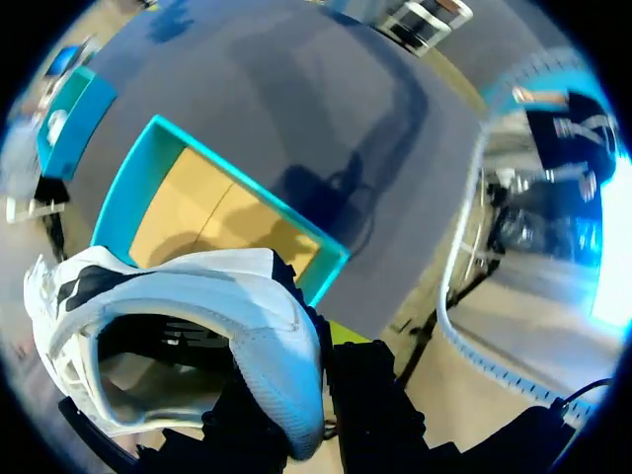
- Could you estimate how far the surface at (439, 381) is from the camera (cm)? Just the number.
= 93.3
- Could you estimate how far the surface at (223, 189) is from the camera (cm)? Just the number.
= 36.5
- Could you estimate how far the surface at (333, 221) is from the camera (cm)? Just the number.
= 40.7
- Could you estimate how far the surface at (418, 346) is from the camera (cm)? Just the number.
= 141.6
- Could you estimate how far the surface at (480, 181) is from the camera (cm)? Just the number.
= 138.9
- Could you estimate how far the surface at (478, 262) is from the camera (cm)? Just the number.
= 142.5
